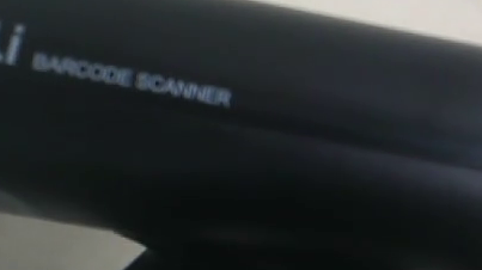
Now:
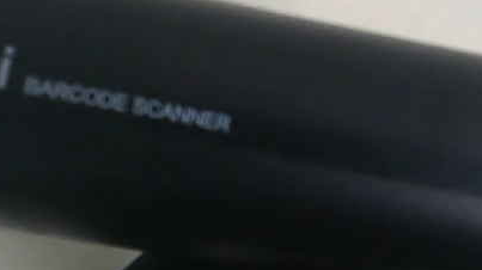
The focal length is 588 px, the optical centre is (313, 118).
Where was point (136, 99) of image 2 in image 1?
moved
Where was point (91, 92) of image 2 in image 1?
moved
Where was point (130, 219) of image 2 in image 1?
moved
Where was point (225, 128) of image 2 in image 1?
moved
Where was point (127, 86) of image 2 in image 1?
moved
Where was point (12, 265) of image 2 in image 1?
out of view
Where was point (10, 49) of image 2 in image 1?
moved
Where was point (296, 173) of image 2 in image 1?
moved
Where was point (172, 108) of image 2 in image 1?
moved
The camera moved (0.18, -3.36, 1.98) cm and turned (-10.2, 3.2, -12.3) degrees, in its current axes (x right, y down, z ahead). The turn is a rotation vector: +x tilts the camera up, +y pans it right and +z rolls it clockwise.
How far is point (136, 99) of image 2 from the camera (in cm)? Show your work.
Match in image 1: it moved, so can't triangulate
Depth by eye ≈ 7.3 cm
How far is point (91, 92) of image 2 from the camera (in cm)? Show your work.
Match in image 1: it moved, so can't triangulate
Depth by eye ≈ 7.3 cm
